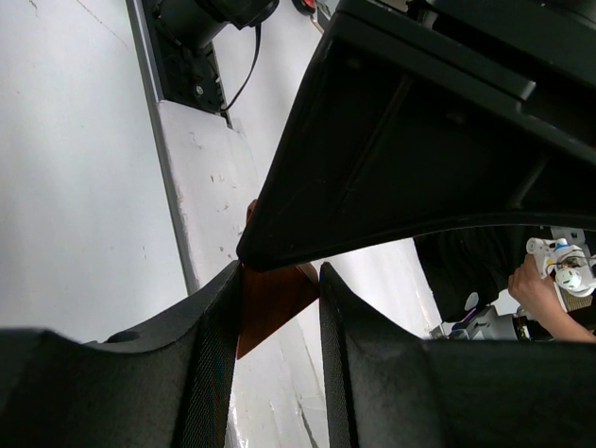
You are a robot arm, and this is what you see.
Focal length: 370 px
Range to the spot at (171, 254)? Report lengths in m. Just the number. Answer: 0.330
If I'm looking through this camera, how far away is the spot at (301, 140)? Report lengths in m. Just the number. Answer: 0.104
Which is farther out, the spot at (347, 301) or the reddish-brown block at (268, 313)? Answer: reddish-brown block at (268, 313)
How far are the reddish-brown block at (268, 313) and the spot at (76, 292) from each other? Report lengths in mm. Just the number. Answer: 192
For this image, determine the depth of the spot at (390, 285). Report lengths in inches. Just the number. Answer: 26.2
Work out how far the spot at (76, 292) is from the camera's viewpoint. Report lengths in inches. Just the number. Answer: 10.2
